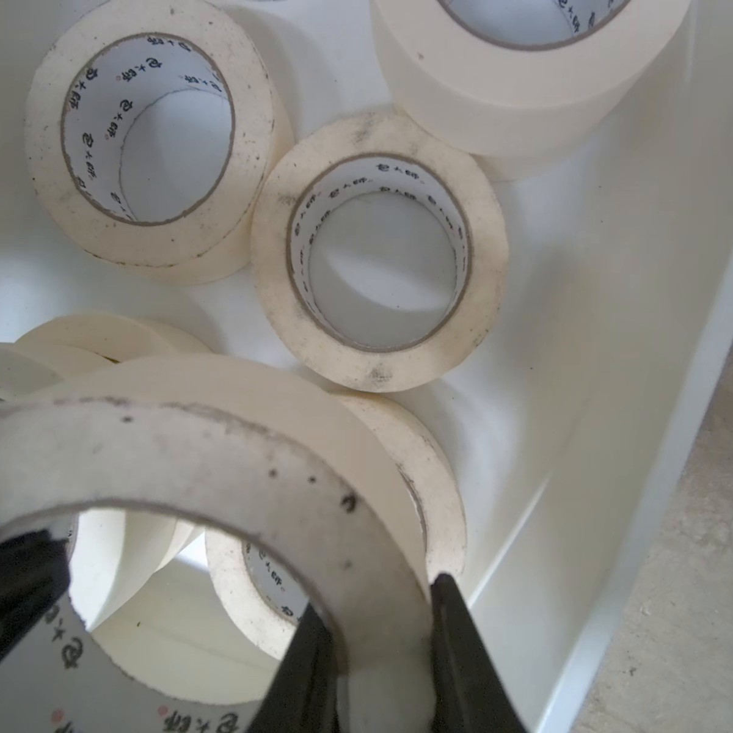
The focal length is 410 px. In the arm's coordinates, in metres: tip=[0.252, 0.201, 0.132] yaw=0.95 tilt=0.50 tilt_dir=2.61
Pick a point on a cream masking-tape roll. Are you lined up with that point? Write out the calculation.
Cream masking-tape roll: pixel (509, 87)
Spot straight below the gripper: (385, 600)
Offset right in the picture ≈ 0.039 m
Offset up in the picture ≈ 0.141 m
Picture right, in the arm's axes = (cos(yaw), sin(yaw)) = (cos(0.95), sin(0.95)) = (0.582, 0.813)
Picture up, in the arm's axes = (-sin(yaw), cos(yaw)) = (-0.813, 0.582)
Move = offset right × picture right + offset up × picture up = 0.039 × (0.582, 0.813) + 0.141 × (-0.813, 0.582) = (-0.092, 0.114) m
New position = tip + move = (0.252, 0.201) + (-0.092, 0.114) = (0.160, 0.315) m
Distance to move = √((-0.092)² + 0.114²) = 0.146 m
Lined up (within 0.02 m)? 0.146 ≥ 0.02, so no
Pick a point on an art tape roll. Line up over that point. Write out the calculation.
Art tape roll: pixel (371, 154)
Spot straight below the gripper: (385, 600)
Offset right in the picture ≈ -0.011 m
Offset up in the picture ≈ 0.139 m
Picture right, in the arm's axes = (cos(yaw), sin(yaw)) = (cos(0.95), sin(0.95)) = (0.582, 0.813)
Picture up, in the arm's axes = (-sin(yaw), cos(yaw)) = (-0.813, 0.582)
Move = offset right × picture right + offset up × picture up = -0.011 × (0.582, 0.813) + 0.139 × (-0.813, 0.582) = (-0.119, 0.072) m
New position = tip + move = (0.252, 0.201) + (-0.119, 0.072) = (0.133, 0.273) m
Distance to move = √((-0.119)² + 0.072²) = 0.139 m
Lined up already (within 0.02 m)? 0.139 ≥ 0.02, so no
